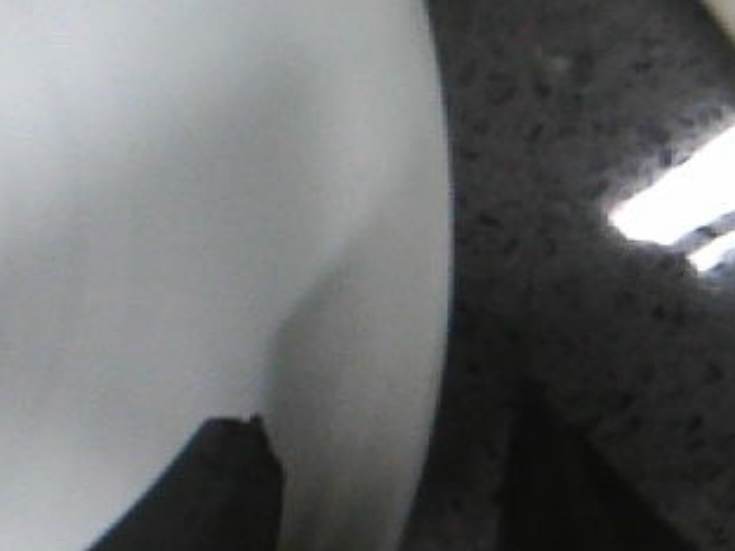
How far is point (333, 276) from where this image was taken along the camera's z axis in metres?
0.125

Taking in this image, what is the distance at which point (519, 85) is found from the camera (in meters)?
0.117

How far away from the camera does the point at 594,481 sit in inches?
4.07

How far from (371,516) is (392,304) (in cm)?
2.4

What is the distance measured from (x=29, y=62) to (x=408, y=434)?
57 millimetres

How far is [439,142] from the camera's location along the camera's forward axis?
0.392 ft

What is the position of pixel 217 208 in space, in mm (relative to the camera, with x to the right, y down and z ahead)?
(-16, -7, 125)

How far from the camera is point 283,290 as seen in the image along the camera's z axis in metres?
0.126

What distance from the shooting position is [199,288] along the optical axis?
0.417ft

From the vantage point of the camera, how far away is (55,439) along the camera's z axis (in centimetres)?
13.2

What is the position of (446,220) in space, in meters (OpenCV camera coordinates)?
(0.008, -0.006, 0.121)

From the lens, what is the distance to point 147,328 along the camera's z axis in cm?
12.9

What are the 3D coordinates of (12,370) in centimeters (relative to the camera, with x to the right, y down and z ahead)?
(-4.0, 1.1, 13.2)

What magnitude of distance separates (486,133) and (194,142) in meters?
0.031

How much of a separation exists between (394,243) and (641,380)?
0.030 meters

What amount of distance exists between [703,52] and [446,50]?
26mm

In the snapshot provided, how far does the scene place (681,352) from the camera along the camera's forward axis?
12.1 centimetres
